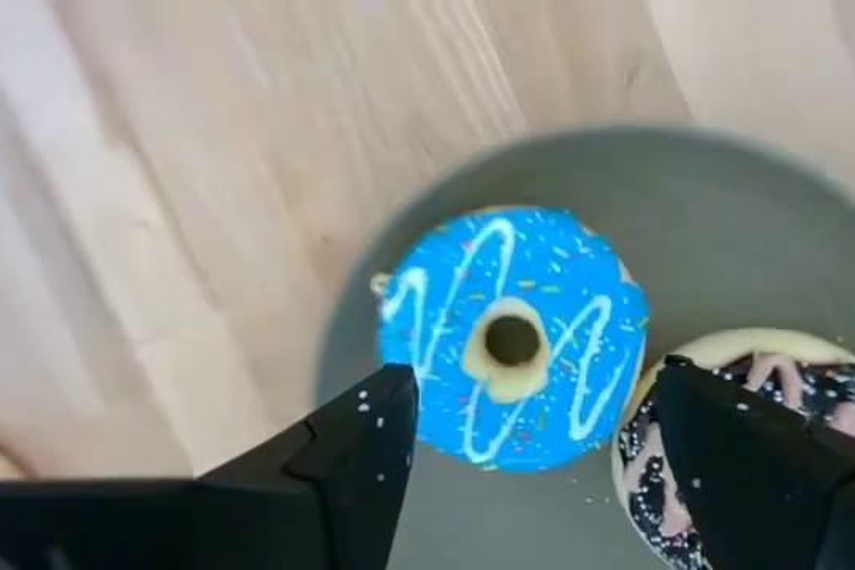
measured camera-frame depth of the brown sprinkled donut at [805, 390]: 147 millimeters
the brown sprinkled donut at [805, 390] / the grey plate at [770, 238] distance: 48 millimeters
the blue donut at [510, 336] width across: 83 millimeters
